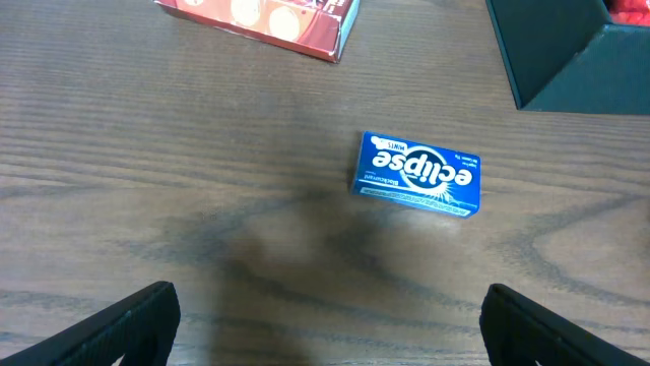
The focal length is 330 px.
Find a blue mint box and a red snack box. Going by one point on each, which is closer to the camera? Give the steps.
Blue mint box: at (420, 176), depth: about 19.8 cm
Red snack box: at (306, 25), depth: about 22.7 cm
Depths: 19.8 < 22.7
Closer: blue mint box
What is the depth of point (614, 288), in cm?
20.4
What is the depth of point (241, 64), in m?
0.249
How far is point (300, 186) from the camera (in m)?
0.214
